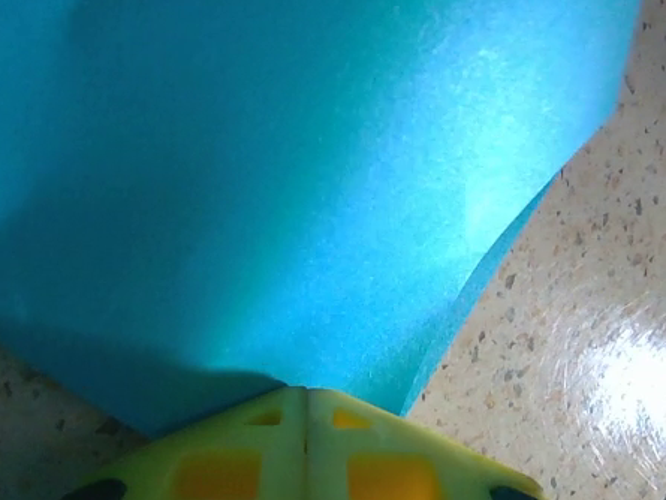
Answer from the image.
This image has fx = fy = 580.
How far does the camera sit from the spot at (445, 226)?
About 11.0 cm.
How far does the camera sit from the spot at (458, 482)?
About 6.7 cm.
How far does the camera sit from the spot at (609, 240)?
About 14.0 cm.
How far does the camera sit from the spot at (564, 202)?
About 13.0 cm.
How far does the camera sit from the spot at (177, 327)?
About 8.4 cm.
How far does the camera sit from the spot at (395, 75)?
About 9.9 cm.
